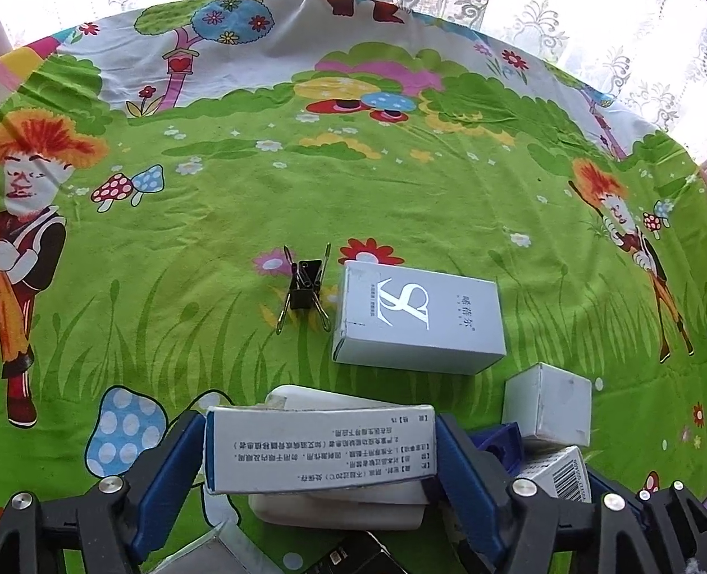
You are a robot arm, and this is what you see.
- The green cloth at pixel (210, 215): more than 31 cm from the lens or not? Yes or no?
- no
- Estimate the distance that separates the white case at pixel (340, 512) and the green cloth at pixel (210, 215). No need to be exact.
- around 19 cm
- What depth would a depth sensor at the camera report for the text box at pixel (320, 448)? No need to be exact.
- around 9 cm
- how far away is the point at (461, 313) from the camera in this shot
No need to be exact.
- around 16 cm
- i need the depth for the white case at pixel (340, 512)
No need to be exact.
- around 12 cm
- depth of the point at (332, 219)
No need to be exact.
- around 22 cm
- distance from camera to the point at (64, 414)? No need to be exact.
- around 13 cm
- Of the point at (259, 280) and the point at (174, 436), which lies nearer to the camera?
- the point at (174, 436)
